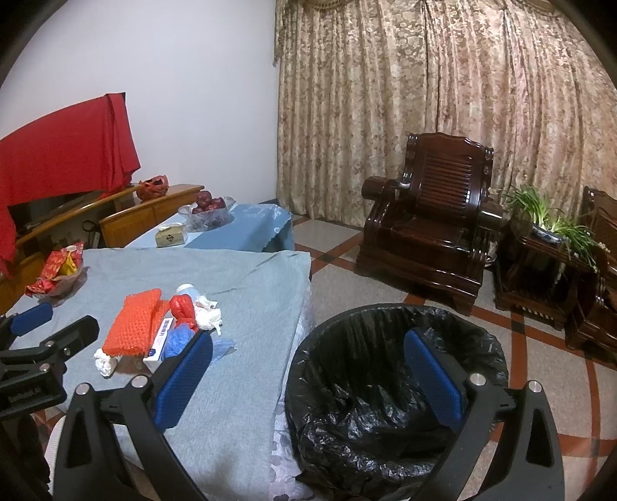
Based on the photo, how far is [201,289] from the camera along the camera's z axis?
53.8 cm

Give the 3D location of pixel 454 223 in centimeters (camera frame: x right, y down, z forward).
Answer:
(106.0, -29.0, 148.1)

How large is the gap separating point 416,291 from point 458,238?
423 millimetres

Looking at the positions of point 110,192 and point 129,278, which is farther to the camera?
point 110,192

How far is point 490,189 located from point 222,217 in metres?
1.731

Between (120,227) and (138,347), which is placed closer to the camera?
(138,347)

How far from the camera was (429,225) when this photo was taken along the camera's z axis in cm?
140.8

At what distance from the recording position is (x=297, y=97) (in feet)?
7.027

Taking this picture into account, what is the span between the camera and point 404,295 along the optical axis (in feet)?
4.335

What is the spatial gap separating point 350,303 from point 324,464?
3.646 feet

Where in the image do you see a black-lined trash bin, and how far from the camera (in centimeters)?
(390,389), 40.0 centimeters

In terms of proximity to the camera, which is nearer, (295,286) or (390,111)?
(295,286)

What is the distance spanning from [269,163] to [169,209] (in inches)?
58.32

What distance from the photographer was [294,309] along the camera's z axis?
0.448 m

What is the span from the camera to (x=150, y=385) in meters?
0.063

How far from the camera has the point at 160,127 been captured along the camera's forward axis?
1429 millimetres

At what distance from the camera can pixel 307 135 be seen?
2.267 meters

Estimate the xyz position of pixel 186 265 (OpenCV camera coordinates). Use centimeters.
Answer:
(-36.5, 0.7, 64.5)
